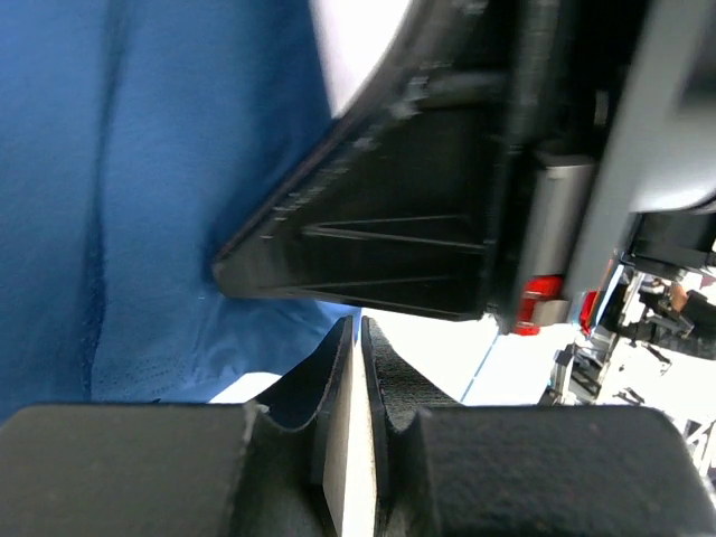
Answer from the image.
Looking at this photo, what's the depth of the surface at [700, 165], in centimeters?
10.1 cm, roughly.
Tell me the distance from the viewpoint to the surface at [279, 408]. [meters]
The depth is 0.075 m.
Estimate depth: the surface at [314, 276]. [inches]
Maybe 5.2 in.
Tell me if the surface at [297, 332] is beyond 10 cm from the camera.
Yes
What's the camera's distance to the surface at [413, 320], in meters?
Its depth is about 0.276 m.
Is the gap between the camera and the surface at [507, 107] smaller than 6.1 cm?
No
